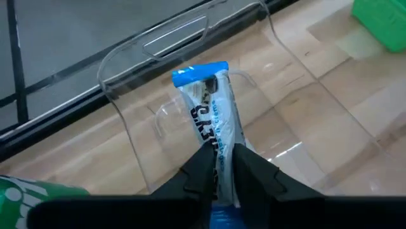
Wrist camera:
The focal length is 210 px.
My hand camera: how far up or down to the blue-and-white candy bar @ (212, 108) from my aim? Tell me briefly.
Approximately 2.3 centimetres up.
how much to nudge the hand left or right for the blue-and-white candy bar @ (212, 108)
Tell me briefly.
Looks like 0.6 centimetres left.
